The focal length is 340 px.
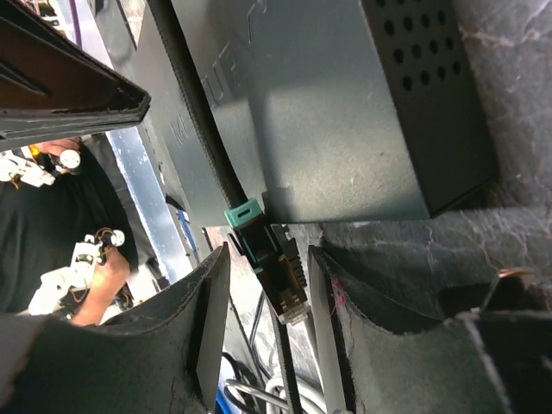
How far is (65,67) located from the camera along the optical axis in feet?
0.424

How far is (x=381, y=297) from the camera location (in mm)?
90

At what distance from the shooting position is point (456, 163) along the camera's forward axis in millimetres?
63

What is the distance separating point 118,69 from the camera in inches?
14.37

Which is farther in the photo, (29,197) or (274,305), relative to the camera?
(29,197)

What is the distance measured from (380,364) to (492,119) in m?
0.053

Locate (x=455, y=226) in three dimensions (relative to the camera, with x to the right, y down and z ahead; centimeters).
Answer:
(4.6, 0.5, 8.5)

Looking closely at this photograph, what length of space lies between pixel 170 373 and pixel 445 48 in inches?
3.18

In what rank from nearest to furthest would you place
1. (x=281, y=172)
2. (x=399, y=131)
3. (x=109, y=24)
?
(x=399, y=131)
(x=281, y=172)
(x=109, y=24)

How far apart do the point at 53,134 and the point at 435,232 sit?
0.142 m

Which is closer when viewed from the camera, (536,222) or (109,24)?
(536,222)

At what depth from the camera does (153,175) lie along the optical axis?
42.1cm

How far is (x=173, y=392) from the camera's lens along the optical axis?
66mm

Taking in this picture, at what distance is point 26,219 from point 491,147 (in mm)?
955

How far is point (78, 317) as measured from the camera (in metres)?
0.815

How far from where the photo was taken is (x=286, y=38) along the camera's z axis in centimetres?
7.2

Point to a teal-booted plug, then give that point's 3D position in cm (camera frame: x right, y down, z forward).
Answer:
[274, 272], at (0.0, 2.1, 11.1)

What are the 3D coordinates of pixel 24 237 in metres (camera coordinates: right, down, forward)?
(-0.583, 0.069, 0.779)

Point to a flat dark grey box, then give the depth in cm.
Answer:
(345, 112), 6.6 cm
